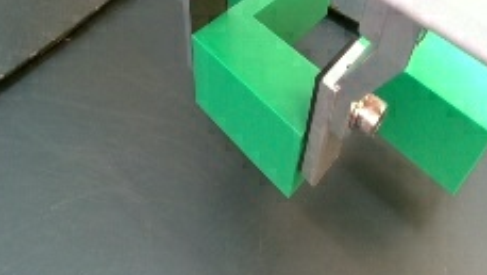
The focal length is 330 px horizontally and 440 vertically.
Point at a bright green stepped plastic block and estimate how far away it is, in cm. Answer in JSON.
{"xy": [252, 79], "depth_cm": 14.4}
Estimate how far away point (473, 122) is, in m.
0.139
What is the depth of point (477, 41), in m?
0.061
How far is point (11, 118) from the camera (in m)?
0.202
